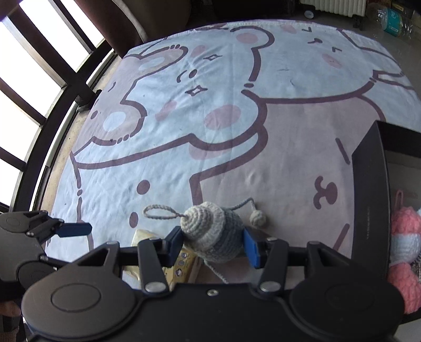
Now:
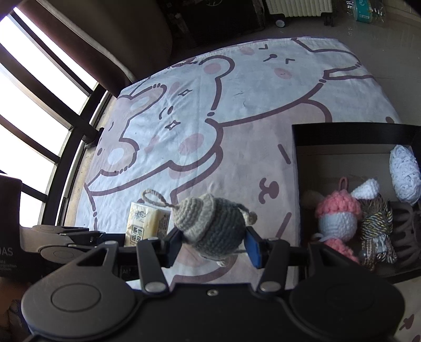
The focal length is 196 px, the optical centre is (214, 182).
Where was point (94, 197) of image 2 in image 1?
[80, 170]
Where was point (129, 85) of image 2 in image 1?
[140, 44]
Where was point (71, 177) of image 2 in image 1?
[56, 143]
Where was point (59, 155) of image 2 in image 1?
[46, 116]
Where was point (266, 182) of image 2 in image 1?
[323, 183]
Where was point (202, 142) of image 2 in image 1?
[238, 117]
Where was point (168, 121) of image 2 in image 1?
[189, 86]
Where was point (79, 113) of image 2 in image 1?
[76, 70]
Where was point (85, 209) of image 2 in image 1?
[68, 183]
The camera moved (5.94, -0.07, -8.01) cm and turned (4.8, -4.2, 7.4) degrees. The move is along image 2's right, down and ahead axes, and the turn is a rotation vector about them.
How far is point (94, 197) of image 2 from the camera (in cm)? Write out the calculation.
Same point in image 1: (80, 170)
Lens distortion: too large to triangulate
Estimated depth ≈ 39.4 cm
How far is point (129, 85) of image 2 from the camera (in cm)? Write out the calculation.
Same point in image 1: (140, 44)
Lens distortion: too large to triangulate
Estimated depth ≈ 56.6 cm
